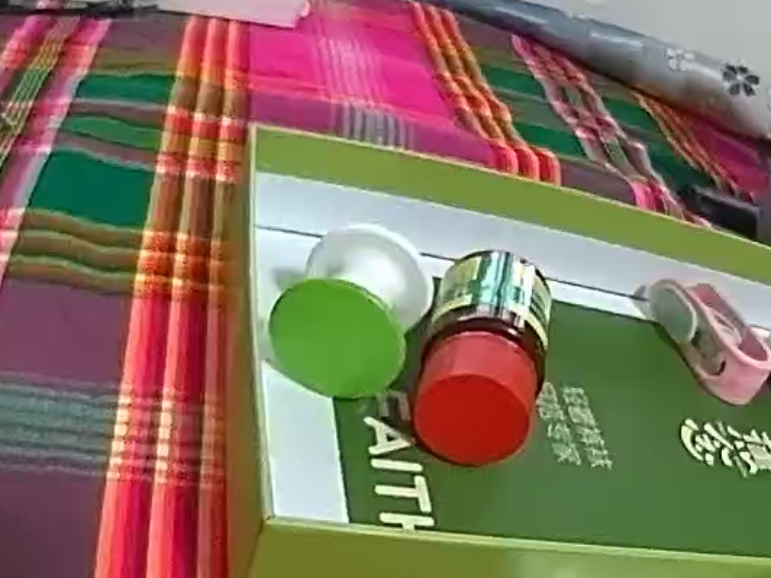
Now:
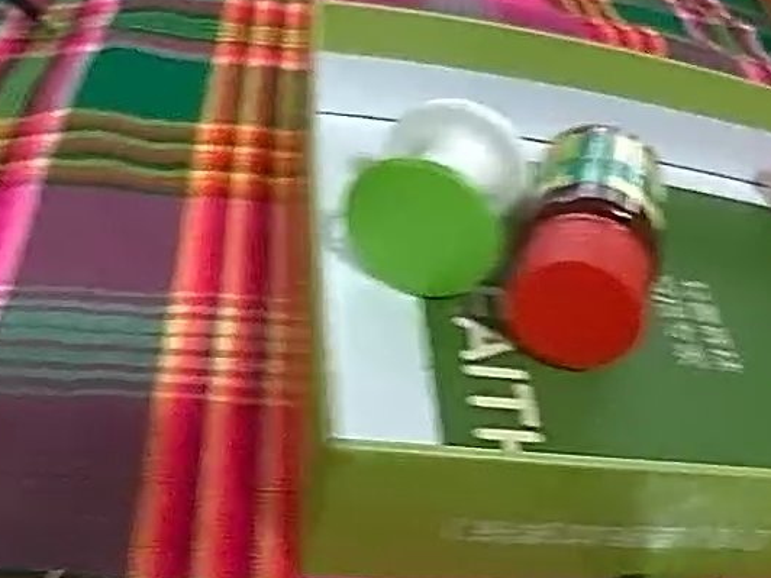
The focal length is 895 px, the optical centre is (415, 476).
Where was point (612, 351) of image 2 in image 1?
[499, 450]
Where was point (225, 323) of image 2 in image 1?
[165, 415]
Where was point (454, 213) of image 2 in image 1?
[364, 327]
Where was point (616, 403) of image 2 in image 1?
[501, 493]
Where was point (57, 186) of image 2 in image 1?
[15, 280]
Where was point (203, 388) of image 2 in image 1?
[147, 471]
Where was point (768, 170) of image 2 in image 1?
[647, 286]
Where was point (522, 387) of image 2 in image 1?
[419, 479]
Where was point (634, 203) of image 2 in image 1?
[523, 322]
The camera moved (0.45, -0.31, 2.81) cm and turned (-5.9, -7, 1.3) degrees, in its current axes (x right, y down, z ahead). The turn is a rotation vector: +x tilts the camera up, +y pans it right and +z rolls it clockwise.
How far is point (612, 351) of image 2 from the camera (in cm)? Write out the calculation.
In image 1: (499, 450)
Lens distortion: small
With the camera's turn undone = (499, 450) rotated by (5.9, 7, -1.3) degrees = (611, 352)
Parallax in x = 611 - 612 = -1 px, too small to triangulate
Depth ≈ 17.6 cm
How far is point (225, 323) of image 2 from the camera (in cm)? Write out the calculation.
In image 1: (165, 415)
Lens distortion: too large to triangulate
Depth ≈ 17.5 cm
